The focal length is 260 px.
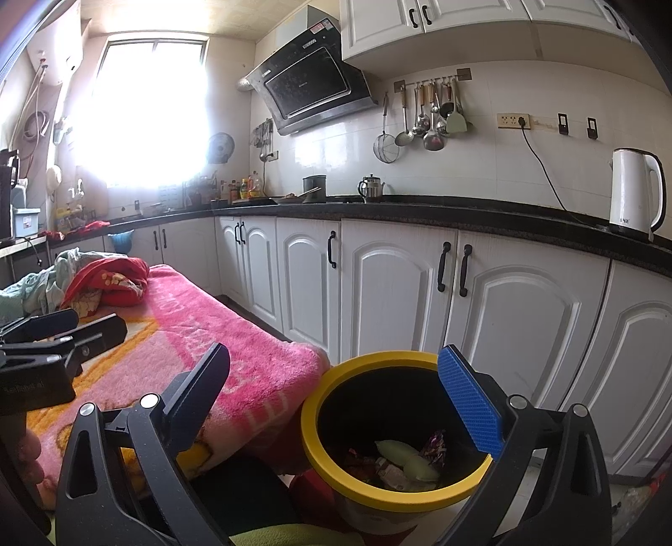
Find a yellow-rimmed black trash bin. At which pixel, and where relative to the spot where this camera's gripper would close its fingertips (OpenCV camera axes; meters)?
(361, 484), offset (0.025, 0.161, 0.056)

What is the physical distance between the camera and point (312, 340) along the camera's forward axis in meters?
1.111

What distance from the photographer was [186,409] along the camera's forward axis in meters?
0.070

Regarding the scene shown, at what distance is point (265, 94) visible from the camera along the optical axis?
1.533m

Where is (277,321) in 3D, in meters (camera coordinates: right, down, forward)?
(-0.292, 0.235, 1.306)

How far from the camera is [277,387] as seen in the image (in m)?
0.274

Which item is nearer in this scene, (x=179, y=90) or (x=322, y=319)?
(x=322, y=319)

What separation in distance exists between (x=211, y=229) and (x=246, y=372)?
1651mm

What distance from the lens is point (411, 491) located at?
0.307m

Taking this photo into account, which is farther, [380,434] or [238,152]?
[238,152]

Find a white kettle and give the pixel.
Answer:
(633, 192)

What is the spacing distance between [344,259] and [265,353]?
1.854ft

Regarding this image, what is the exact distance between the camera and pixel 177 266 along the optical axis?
5.096 feet

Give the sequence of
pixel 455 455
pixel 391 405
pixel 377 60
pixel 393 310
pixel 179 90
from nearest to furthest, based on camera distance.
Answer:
pixel 455 455 → pixel 391 405 → pixel 393 310 → pixel 377 60 → pixel 179 90

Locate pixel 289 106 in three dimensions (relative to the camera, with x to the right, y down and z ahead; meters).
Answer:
(-0.318, -1.203, 1.524)

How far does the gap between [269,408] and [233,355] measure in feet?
0.362

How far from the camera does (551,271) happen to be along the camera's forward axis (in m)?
0.411

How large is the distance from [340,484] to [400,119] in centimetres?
143.4

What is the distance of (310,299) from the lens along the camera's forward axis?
1.053 meters
